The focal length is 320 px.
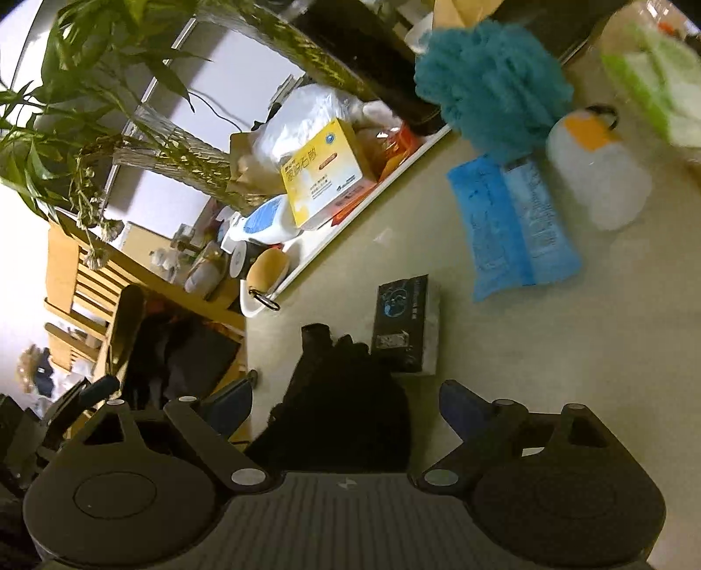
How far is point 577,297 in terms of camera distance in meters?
0.167

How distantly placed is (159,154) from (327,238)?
307 millimetres

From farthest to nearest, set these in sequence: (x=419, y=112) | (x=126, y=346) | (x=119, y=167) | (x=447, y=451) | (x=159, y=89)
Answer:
(x=119, y=167), (x=159, y=89), (x=126, y=346), (x=419, y=112), (x=447, y=451)

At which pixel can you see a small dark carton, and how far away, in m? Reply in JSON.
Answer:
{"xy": [405, 325], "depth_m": 0.231}

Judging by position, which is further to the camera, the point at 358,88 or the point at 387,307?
the point at 358,88

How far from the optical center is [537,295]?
18.8 cm

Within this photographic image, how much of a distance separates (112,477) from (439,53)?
265 mm

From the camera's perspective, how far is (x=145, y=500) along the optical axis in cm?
4.0

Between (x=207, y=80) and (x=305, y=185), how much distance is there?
729mm

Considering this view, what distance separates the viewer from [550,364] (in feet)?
0.557

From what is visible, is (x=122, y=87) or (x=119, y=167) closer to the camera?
(x=122, y=87)

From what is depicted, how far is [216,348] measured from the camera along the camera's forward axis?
2.132 ft

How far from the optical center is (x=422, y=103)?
0.276 meters

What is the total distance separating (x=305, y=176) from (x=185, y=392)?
1.611 ft

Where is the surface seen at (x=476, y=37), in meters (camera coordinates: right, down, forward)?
(0.086, -0.177, 0.150)

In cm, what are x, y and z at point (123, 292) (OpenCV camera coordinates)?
(-49.0, -2.8, 60.3)

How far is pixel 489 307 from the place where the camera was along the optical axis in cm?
21.4

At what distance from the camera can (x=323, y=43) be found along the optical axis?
22.8 centimetres
